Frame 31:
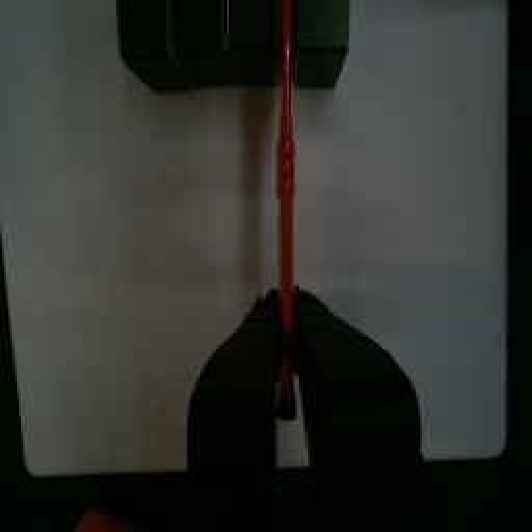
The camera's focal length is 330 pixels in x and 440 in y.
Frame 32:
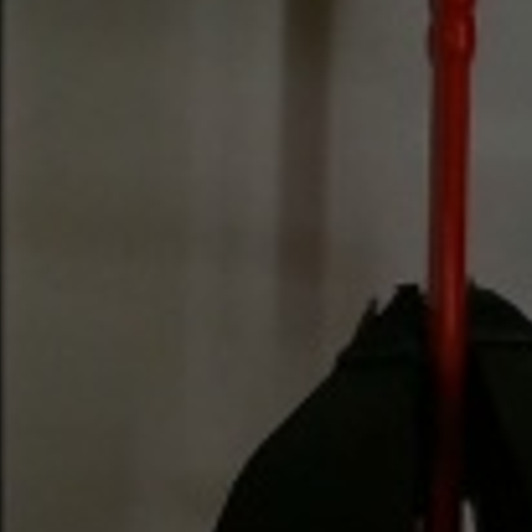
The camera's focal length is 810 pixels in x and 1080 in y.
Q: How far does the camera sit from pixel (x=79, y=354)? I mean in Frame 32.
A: Roughly 20.4 centimeters.
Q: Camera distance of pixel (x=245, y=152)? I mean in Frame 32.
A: About 19.1 centimeters from the camera.
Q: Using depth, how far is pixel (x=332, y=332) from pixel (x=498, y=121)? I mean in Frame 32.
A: 5.4 centimeters or so.
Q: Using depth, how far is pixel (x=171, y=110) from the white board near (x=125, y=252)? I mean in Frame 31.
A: Close to 6.2 centimeters.
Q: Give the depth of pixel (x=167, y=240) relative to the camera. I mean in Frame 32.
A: It's about 19.7 centimeters away.
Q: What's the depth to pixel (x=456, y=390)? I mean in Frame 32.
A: Estimated at 10.6 centimeters.
